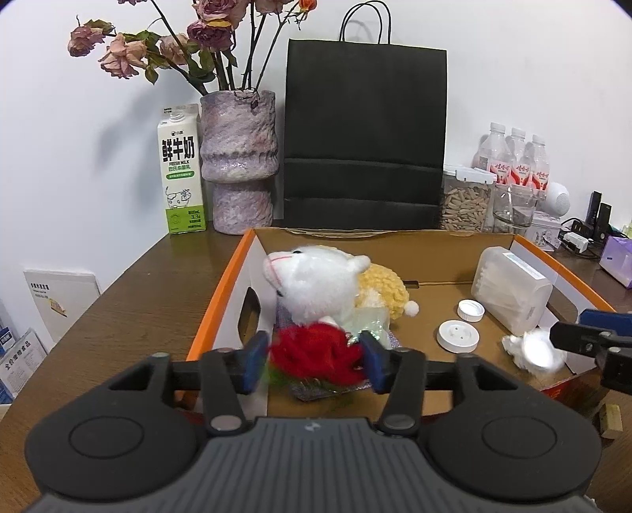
The surface at (519, 262) or the surface at (383, 88), farther from camera?
the surface at (383, 88)

In this image, which is closer: the tall black paper carrier bag at (365, 130) or the surface at (377, 272)?
the surface at (377, 272)

Does the plain white wall at (99, 79) lie farther from the camera than the surface at (404, 307)? (Y/N)
Y

Guess how far the surface at (540, 117) is from the lens.
around 18.1 in

What depth would a depth sensor at the camera report for the surface at (535, 94)?
around 17.2 in

How far off is the surface at (158, 390) from whoever took this picture?
around 2.7 in

How far is the surface at (535, 94) located from the plain white wall at (99, 79)?
around 39.6 in

